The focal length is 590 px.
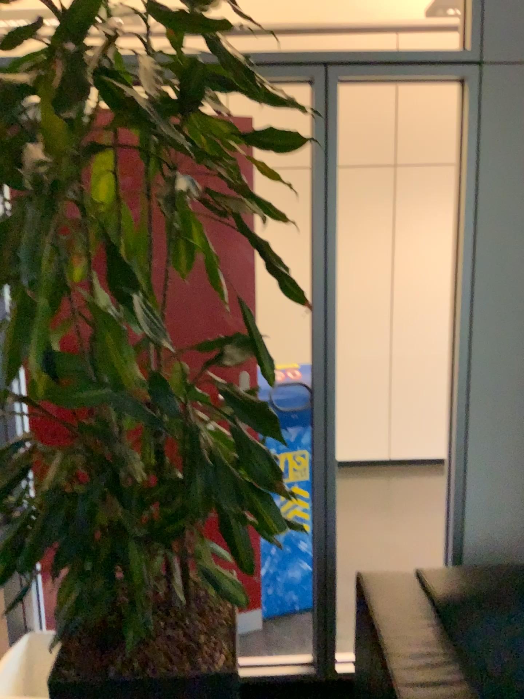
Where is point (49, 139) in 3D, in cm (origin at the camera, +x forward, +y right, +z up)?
(94, -34, 33)

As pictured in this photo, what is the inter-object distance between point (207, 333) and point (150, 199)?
37.7 inches

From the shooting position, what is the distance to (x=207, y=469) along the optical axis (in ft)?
3.39

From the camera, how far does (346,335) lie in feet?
13.6

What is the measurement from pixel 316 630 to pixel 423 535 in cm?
137

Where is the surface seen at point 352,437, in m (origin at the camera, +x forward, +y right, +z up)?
(4.27, 0.66, -0.69)

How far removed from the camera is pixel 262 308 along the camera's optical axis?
151 inches

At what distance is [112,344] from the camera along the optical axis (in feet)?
3.44

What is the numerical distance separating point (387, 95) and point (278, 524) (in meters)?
3.53

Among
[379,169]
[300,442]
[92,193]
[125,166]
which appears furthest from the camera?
[379,169]

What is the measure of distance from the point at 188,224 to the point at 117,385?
0.36 metres

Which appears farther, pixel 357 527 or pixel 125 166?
pixel 357 527

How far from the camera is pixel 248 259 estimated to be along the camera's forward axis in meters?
2.24

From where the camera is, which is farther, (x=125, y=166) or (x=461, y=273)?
(x=461, y=273)

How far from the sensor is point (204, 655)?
125cm

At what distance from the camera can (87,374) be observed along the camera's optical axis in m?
1.20

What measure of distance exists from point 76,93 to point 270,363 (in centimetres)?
62

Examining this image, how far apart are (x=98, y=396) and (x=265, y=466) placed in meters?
0.36

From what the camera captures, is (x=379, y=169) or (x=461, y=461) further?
(x=379, y=169)

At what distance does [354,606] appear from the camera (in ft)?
5.49

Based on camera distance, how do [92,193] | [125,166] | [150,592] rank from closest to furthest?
1. [150,592]
2. [92,193]
3. [125,166]

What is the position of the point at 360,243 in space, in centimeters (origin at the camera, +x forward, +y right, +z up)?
(405, 69, 68)

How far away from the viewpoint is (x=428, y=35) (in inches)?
143
